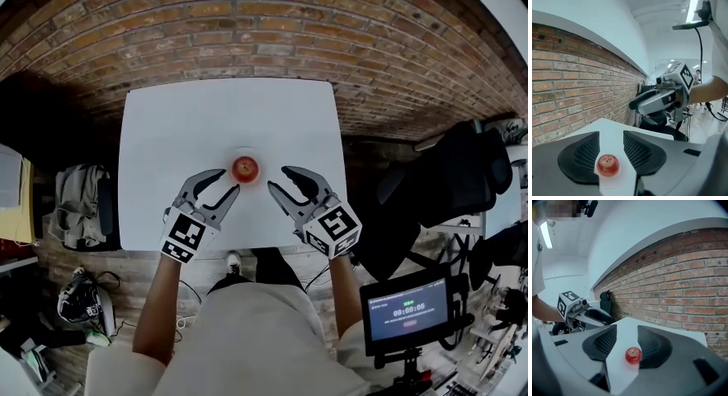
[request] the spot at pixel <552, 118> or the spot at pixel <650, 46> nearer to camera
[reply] spot at pixel <552, 118>
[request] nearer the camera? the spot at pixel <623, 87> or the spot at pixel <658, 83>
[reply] spot at pixel <658, 83>
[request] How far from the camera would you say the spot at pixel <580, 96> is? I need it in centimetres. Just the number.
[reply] 41.9
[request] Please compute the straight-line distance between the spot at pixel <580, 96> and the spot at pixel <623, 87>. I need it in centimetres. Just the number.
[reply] 68.7
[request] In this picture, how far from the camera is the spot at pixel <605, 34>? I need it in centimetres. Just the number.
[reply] 42.2
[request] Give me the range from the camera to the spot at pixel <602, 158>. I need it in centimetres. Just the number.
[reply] 18.2
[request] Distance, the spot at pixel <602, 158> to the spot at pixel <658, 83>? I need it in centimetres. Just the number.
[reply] 30.7
